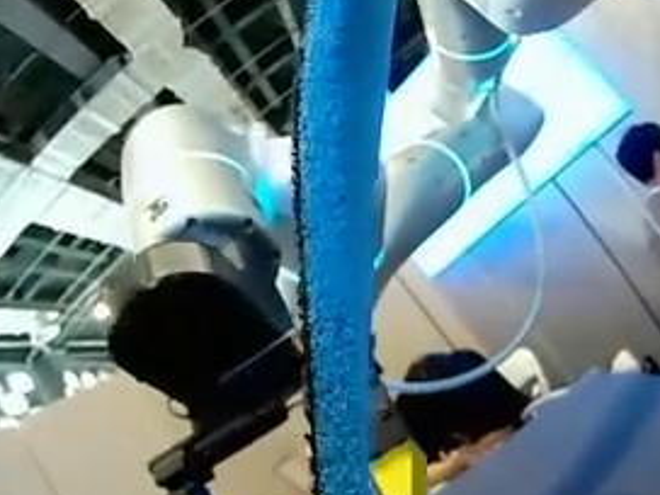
**How far is the point at 280,442 away from the insole at 343,285? Roughly is fine.**
~2.5 m

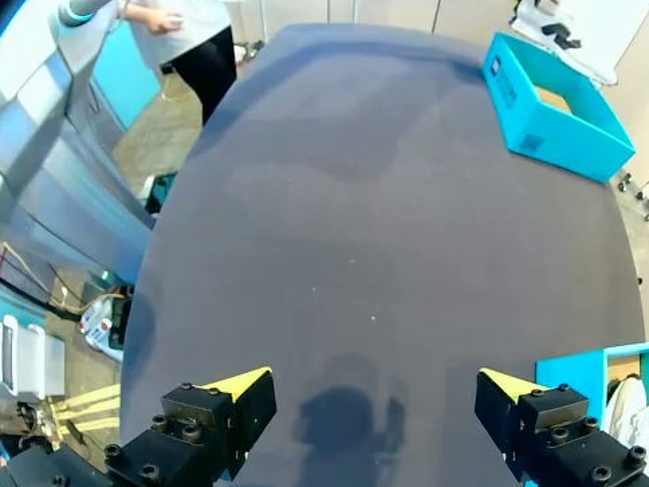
**How far is the point at 215,146 away from the point at 279,366? Roughly is fine.**
~0.4 m

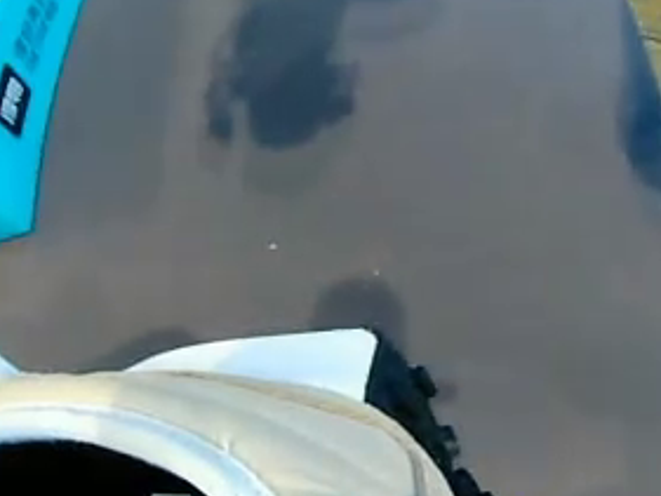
**How far is the point at 158,69 away from the point at 389,468? Roughly is fine.**
~0.5 m

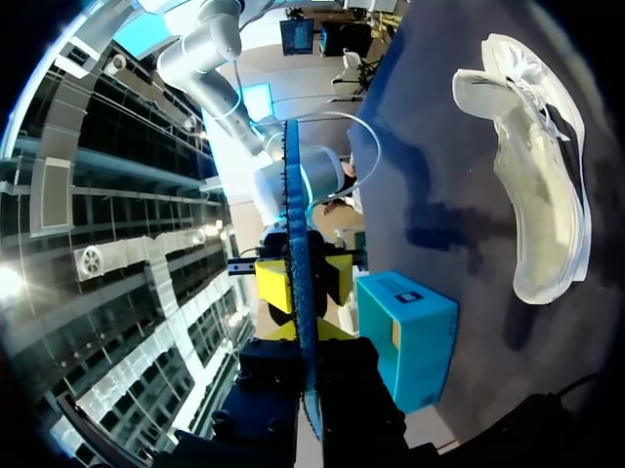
**How far is the point at 343,226 away from the point at 197,185? Roughly is fine.**
~4.9 m

